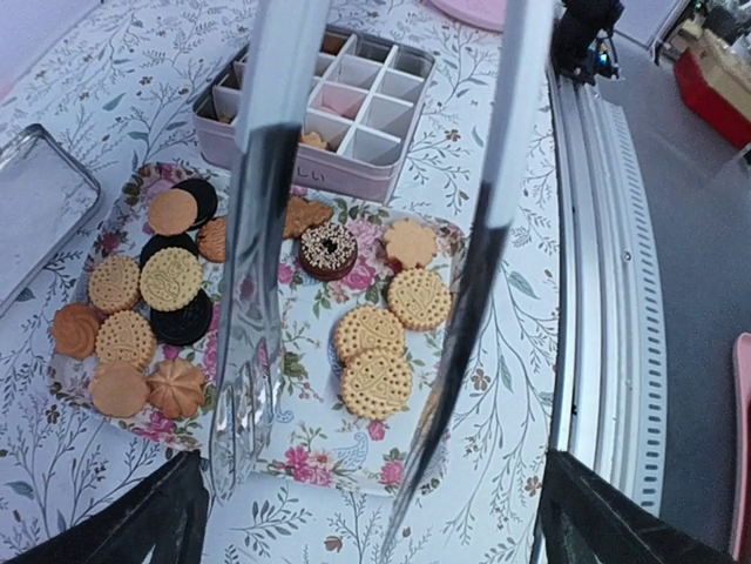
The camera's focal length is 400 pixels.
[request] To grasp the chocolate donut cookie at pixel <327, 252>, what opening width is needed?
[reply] In reality, the chocolate donut cookie at pixel <327, 252> is 42 mm wide.
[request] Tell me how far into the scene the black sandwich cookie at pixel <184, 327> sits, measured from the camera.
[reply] Looking through the camera, the black sandwich cookie at pixel <184, 327> is about 252 mm away.
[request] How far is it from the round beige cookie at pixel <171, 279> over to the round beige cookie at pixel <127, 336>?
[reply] The round beige cookie at pixel <171, 279> and the round beige cookie at pixel <127, 336> are 53 mm apart.
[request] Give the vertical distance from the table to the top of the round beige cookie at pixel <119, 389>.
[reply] Measured up from the table, the highest point of the round beige cookie at pixel <119, 389> is at 32 mm.
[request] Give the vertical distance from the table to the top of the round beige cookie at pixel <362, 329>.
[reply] Measured up from the table, the highest point of the round beige cookie at pixel <362, 329> is at 15 mm.
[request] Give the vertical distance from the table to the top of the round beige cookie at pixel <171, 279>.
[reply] The top of the round beige cookie at pixel <171, 279> is 26 mm above the table.
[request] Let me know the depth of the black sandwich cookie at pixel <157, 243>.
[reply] The black sandwich cookie at pixel <157, 243> has a depth from the camera of 275 mm.
